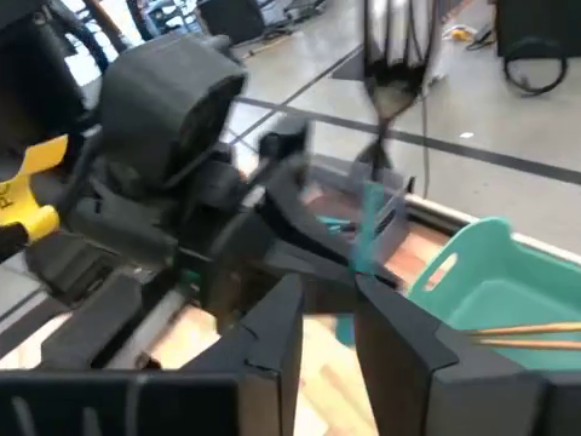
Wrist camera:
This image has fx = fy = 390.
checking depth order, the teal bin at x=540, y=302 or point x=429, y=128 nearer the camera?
teal bin at x=540, y=302
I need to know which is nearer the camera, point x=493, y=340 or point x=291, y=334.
point x=291, y=334
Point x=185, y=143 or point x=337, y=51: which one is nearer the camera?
point x=185, y=143
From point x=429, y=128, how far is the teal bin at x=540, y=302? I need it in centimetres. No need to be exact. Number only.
181
